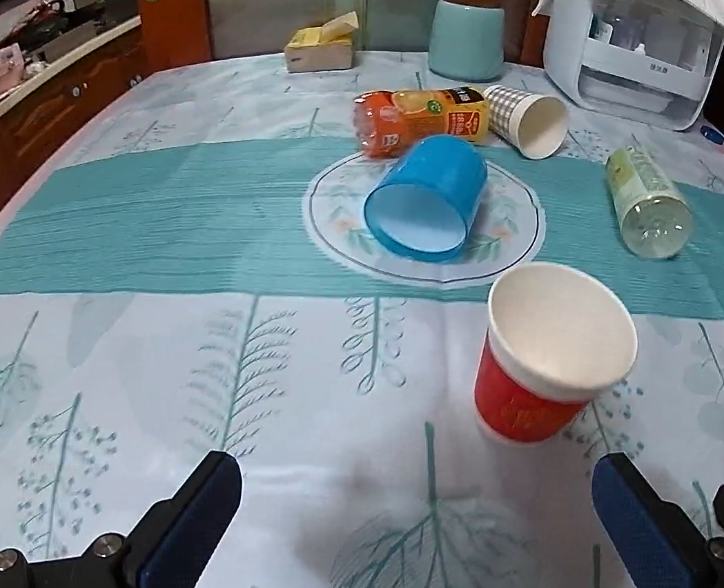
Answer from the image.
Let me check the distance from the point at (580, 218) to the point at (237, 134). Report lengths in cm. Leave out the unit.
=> 37.4
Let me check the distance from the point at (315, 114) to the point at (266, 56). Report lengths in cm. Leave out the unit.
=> 33.1
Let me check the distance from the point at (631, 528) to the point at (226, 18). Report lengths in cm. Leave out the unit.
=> 90.6
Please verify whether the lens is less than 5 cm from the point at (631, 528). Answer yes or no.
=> no
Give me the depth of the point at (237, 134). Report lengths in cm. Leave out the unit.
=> 45.3
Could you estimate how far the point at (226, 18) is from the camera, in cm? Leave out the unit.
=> 67.0
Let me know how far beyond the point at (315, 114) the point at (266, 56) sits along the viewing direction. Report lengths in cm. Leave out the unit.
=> 20.9
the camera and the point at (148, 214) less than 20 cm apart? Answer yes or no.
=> no
